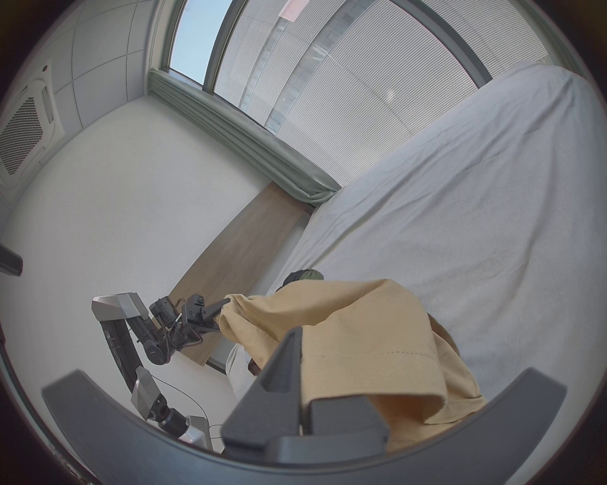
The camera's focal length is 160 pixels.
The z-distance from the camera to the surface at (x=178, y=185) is 40.6in.
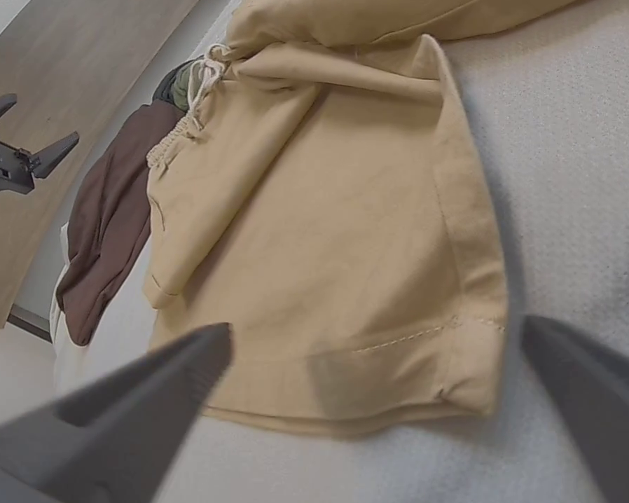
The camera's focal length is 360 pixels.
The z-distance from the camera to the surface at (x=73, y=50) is 31.6in.
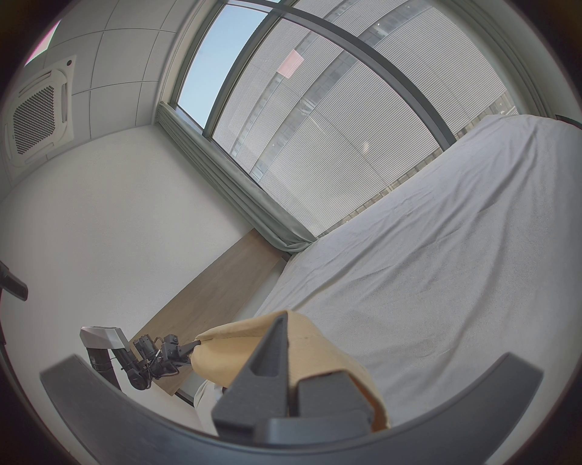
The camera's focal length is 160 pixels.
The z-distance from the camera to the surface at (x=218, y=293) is 40.2in.
